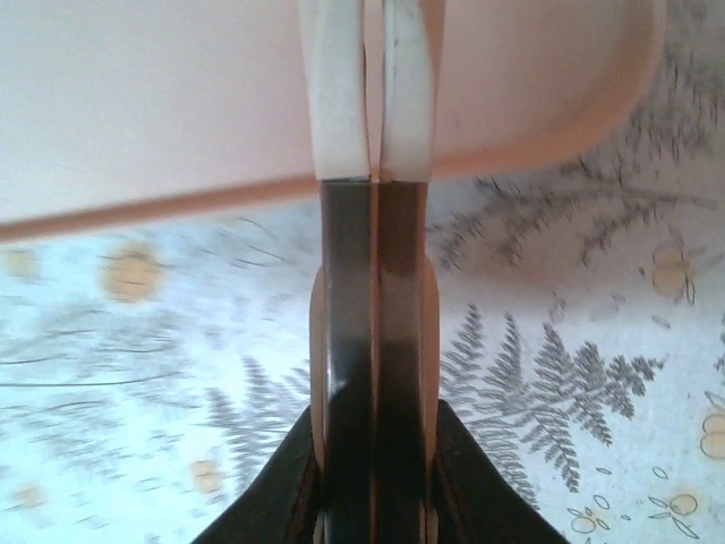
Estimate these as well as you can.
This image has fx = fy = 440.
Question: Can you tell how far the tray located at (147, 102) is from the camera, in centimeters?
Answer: approximately 14.2 centimeters

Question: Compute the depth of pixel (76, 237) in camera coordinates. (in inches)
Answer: approximately 6.1 inches

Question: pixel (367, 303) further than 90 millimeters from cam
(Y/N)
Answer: N

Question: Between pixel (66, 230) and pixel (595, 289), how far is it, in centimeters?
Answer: approximately 18.1 centimeters

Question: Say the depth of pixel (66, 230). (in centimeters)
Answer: approximately 15.4 centimeters

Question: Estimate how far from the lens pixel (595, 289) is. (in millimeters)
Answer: approximately 141 millimeters

